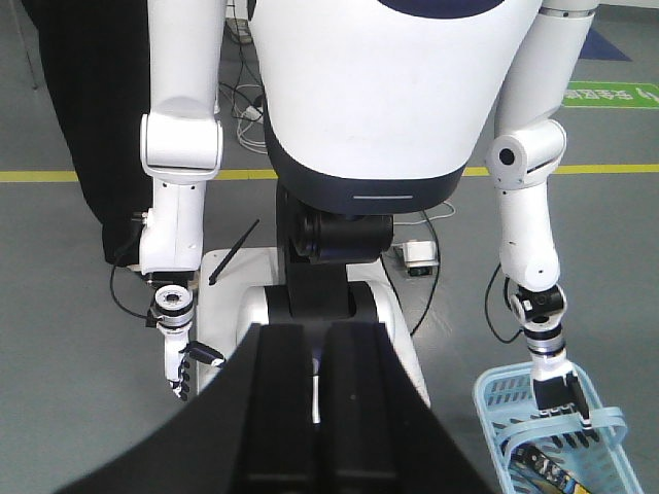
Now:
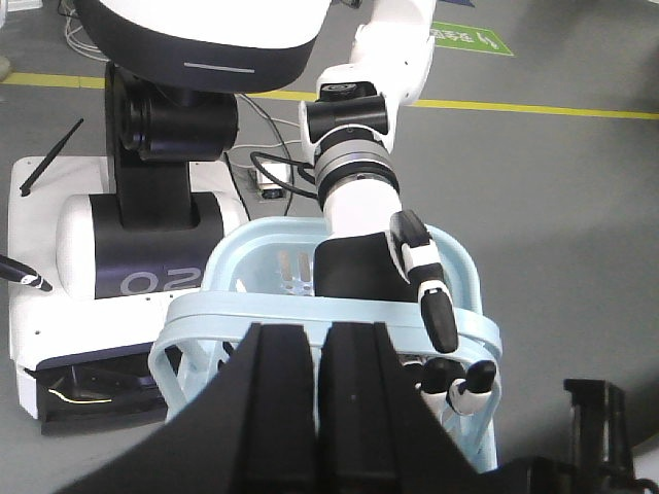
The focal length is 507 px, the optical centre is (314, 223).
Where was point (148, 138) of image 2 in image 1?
[318, 247]
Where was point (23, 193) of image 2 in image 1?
[210, 283]
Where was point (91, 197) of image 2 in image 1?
[266, 288]
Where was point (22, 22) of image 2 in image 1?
hidden
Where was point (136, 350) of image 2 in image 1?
hidden
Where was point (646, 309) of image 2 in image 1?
out of view
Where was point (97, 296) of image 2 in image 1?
hidden
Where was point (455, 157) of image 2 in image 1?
[619, 227]
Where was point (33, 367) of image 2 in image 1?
hidden
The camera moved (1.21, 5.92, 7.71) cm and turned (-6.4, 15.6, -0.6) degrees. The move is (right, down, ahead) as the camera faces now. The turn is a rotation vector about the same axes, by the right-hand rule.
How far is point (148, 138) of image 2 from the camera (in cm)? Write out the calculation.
Match in image 1: (318, 247)
Lens distortion: small
Corrected for the turn = (318, 247) rotated by (6.4, -15.6, 0.6) degrees = (177, 189)
Shift in y = 189 - 138 = 51 px
Pixels from centre = 189 - 223 = -34 px
Depth = (focal length * move down - pixels from centre * move ahead) / shift = (507 * 5.92 - (-34) * 7.71) / 51 = (3001.44 - (-262.14)) / 51 = 3263.58 / 51 = 64.0 cm
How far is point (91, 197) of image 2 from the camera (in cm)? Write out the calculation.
Match in image 1: (266, 288)
Lens distortion: small
Corrected for the turn = (266, 288) rotated by (6.4, -15.6, 0.6) degrees = (120, 232)
Shift in y = 232 - 197 = 35 px
Pixels from centre = 232 - 223 = 9 px
Depth = (focal length * move down - pixels from centre * move ahead) / shift = (507 * 5.92 - 9 * 7.71) / 35 = (3001.44 - 69.39) / 35 = 2932.05 / 35 = 83.8 cm
